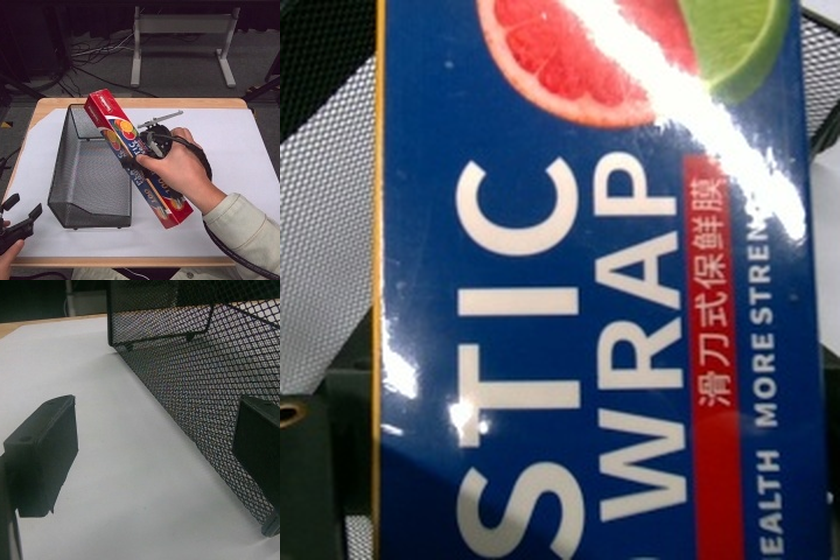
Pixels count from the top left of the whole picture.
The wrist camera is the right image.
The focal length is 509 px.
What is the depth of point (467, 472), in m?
0.066
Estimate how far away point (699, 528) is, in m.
0.064
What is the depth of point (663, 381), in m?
0.067
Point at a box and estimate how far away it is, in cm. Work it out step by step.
Position in the image: (598, 290)
Edge pixels: (374, 280), (815, 280)
Size in pixels = 815 − 374 = 441 px
Real size ≈ 5.9 cm
Depth = focal length × real size ÷ size in pixels = 509 × 5.9 ÷ 441 = 6.8 cm
